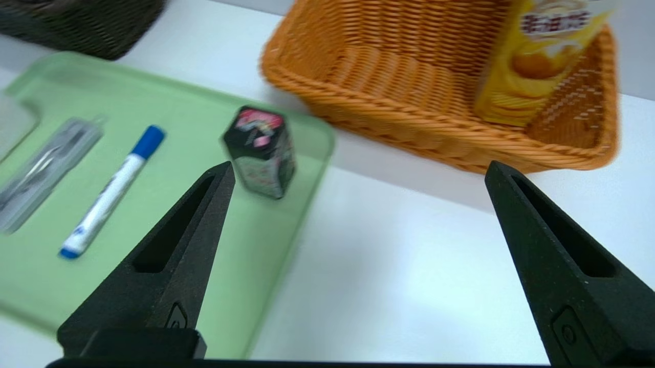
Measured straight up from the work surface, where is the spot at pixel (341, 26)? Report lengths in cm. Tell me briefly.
Its height is 3.4 cm.

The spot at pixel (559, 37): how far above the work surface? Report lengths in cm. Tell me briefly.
Its height is 12.3 cm.

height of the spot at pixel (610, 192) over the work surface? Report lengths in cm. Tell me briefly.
It's 0.0 cm up.

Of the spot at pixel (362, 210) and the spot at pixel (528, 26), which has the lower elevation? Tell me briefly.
It's the spot at pixel (362, 210).

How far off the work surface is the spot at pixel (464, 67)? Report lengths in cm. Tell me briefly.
Its height is 1.6 cm.

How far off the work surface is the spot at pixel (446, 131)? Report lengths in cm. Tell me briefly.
Its height is 8.5 cm.

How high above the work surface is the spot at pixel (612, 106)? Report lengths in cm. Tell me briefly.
Its height is 8.9 cm.

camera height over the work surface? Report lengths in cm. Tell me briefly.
It's 28.4 cm up.

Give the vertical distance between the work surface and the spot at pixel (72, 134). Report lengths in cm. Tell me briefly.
It's 1.5 cm up.

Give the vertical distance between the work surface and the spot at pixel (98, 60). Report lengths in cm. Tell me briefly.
It's 1.5 cm up.

